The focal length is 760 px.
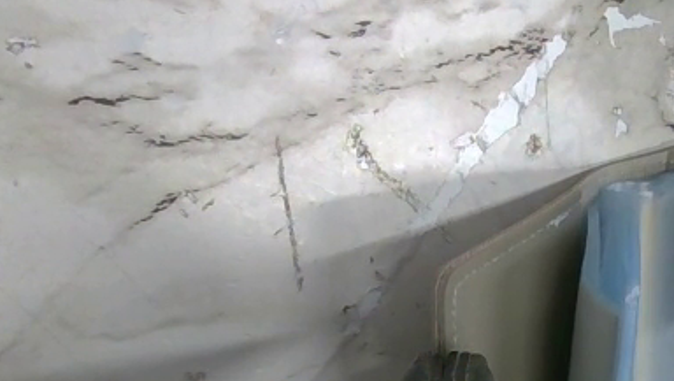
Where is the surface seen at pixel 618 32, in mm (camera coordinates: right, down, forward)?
(71, -41, 188)

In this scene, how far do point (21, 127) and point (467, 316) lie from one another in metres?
0.099

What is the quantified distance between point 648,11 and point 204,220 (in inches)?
4.89

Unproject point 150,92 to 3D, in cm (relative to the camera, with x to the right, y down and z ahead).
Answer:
(-3.1, -1.6, 14.1)

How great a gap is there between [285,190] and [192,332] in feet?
0.108

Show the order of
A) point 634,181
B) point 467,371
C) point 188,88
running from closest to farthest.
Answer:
1. point 467,371
2. point 188,88
3. point 634,181

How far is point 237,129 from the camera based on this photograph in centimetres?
14.9

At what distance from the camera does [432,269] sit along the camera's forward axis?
0.177m

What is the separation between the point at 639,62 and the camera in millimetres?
194

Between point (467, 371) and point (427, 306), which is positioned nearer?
point (467, 371)

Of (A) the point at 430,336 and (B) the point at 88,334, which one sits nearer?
(B) the point at 88,334

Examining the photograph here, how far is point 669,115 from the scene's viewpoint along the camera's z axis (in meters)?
0.204

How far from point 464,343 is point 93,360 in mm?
81

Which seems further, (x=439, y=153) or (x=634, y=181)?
(x=634, y=181)

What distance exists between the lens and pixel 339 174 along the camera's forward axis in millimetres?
161

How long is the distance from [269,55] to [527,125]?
0.066m

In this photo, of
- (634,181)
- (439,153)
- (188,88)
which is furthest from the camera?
(634,181)

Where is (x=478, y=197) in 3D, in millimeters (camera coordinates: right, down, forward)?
(34, 2, 179)

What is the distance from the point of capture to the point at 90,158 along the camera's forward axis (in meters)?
0.139

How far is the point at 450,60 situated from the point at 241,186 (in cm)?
5.3

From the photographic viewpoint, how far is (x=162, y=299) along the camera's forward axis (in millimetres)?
150

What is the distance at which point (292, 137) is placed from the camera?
0.507ft

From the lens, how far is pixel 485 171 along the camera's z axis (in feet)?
0.583
